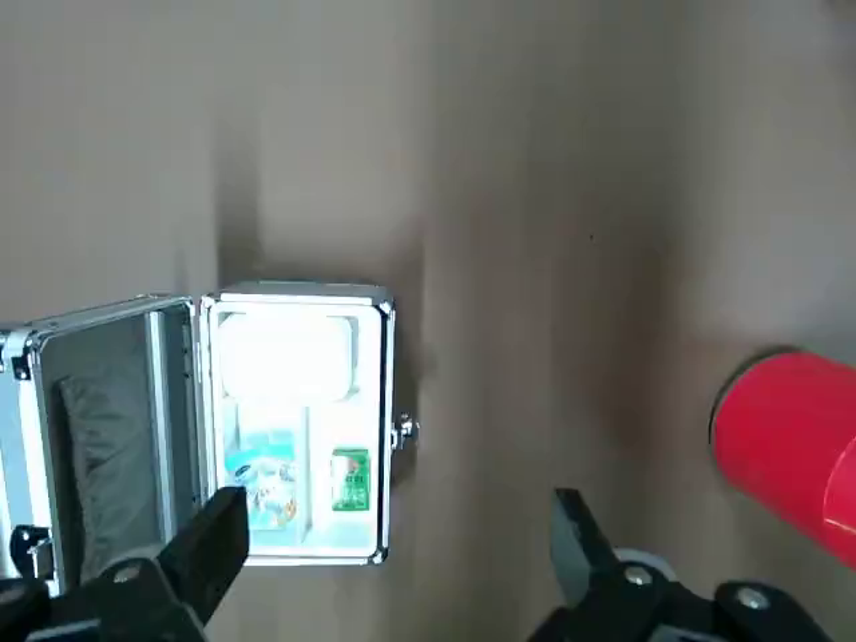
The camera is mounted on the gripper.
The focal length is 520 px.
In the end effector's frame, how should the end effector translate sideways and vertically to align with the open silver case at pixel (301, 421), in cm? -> 11.7 centimetres left, 7.8 centimetres down.
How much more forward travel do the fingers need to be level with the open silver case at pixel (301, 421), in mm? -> 319 millimetres.
